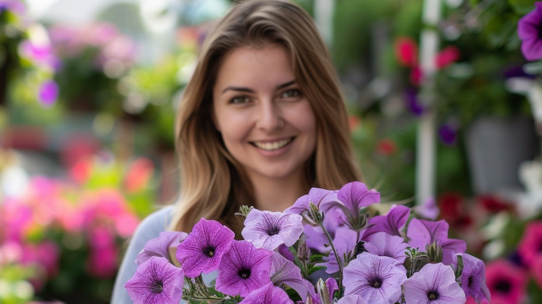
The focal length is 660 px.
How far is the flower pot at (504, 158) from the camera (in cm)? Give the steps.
Edges: (496, 116), (496, 192)
True size ≈ 26.8 cm
Size in pixels = 192 − 116 = 76 px
Depth = focal length × true size ÷ size in pixels = 660 × 26.8 ÷ 76 = 232.7 cm
